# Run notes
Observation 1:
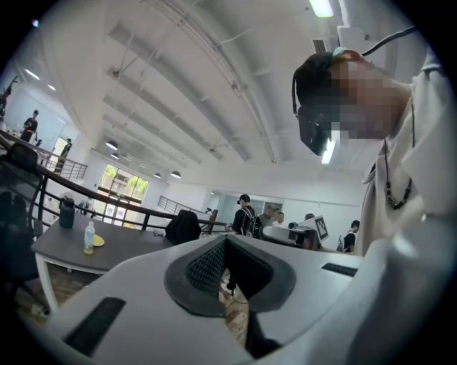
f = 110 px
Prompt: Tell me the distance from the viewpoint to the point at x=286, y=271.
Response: Somewhere near 4.8 centimeters.

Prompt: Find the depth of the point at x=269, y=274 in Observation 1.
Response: I'd say 5.5 centimeters.

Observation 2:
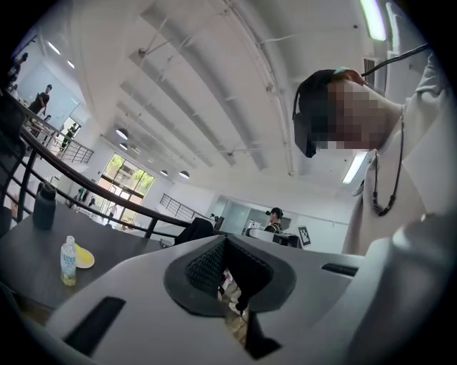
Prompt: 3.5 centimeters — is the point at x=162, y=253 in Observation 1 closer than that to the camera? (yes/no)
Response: No

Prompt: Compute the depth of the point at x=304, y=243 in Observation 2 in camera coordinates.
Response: Somewhere near 21.7 centimeters.

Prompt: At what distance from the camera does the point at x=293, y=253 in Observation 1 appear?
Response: I'd estimate 6.3 centimeters.

